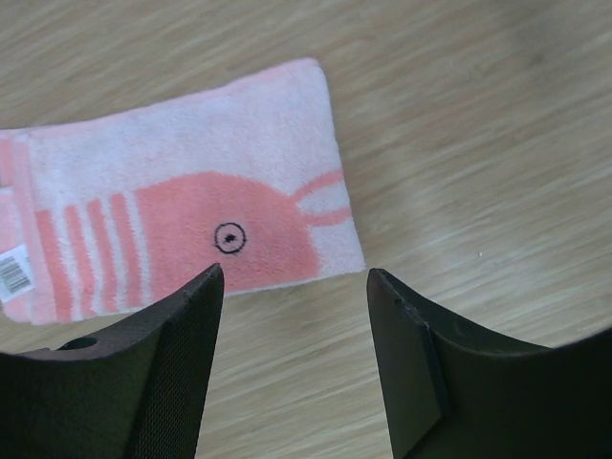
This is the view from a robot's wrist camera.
Q1. Figure out the depth difference between the spot at pixel (275,388) and the closer spot at pixel (434,337)
A1. 17.5 cm

Q2. How far from the spot at pixel (275,388) is the spot at pixel (338,443)?
A2. 5.7 cm

Q3. Estimate the distance between the camera and the spot at pixel (240,286).
A3. 23.5 cm

Q4. What's the distance from my viewpoint to the spot at pixel (404,212)?
A4. 24.1 cm

